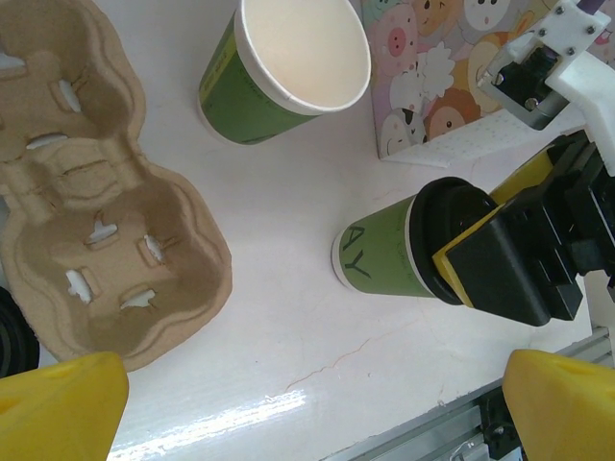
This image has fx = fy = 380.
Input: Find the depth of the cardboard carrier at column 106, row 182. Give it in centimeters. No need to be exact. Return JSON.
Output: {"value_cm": 20}
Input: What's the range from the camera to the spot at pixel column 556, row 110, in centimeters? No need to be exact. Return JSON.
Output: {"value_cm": 17}
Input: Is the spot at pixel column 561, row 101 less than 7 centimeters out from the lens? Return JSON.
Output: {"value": false}
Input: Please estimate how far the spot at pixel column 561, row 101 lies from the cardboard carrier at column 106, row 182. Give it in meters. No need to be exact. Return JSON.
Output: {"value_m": 0.22}
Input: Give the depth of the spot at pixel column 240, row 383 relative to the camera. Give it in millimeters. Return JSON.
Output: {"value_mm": 275}
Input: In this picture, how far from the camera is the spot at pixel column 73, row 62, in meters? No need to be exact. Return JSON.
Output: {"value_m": 0.22}
